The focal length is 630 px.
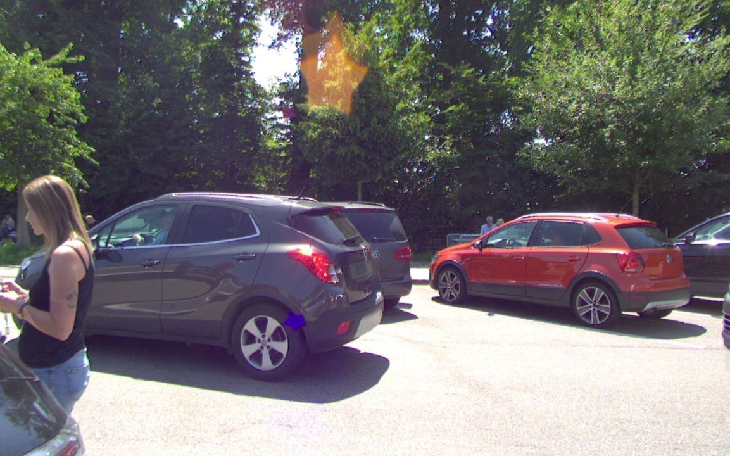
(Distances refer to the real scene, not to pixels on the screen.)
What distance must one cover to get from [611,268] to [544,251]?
1.01m

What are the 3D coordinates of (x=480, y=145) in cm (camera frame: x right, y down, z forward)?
(440, -308, 2515)

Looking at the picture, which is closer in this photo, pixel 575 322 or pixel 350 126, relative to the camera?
pixel 575 322

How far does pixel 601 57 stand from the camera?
1842cm

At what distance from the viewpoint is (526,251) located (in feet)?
31.4

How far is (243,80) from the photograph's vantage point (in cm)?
2614

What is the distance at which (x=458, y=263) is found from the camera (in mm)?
10468

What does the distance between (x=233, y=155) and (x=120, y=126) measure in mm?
5031

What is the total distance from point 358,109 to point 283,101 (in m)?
10.8

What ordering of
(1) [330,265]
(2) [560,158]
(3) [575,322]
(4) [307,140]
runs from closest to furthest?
(1) [330,265] → (3) [575,322] → (4) [307,140] → (2) [560,158]

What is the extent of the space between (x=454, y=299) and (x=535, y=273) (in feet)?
5.17

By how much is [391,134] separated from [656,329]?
35.0 ft

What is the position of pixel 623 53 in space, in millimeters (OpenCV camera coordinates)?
(7318, -4825, 18952)

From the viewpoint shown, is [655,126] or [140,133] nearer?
[655,126]

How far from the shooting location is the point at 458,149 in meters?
27.0

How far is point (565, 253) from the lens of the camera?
29.9 ft

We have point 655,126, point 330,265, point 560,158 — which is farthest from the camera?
point 560,158

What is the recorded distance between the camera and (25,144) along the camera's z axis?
16.7m

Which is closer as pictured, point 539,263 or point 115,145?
point 539,263

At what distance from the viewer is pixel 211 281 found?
571cm

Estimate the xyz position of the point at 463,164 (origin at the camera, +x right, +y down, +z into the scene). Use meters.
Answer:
(3.93, -2.50, 26.38)

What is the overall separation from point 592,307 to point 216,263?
17.7 ft

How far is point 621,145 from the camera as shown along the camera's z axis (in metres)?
18.5
